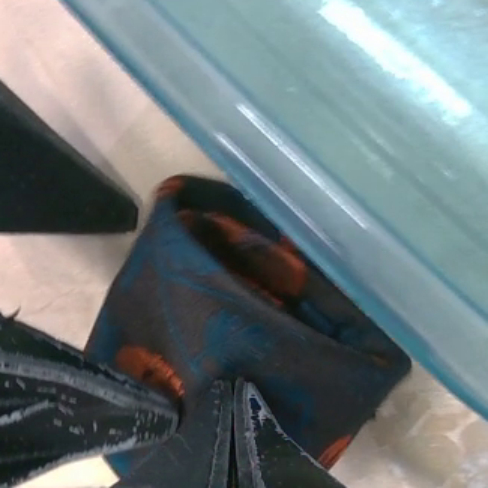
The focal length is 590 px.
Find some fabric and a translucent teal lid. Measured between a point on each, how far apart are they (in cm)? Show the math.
Fabric: at (215, 298), depth: about 14.6 cm
Translucent teal lid: at (472, 132), depth: about 16.9 cm
Difference in the image plane: about 8.8 cm
Depth difference = 16.9 - 14.6 = 2.3 cm
Distance = sqrt(difference in the image plane^2 + depth difference^2) = sqrt(8.8^2 + 2.3^2) = 9.1 cm
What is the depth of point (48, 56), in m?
0.228
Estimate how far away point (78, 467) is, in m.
0.243
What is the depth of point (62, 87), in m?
0.227
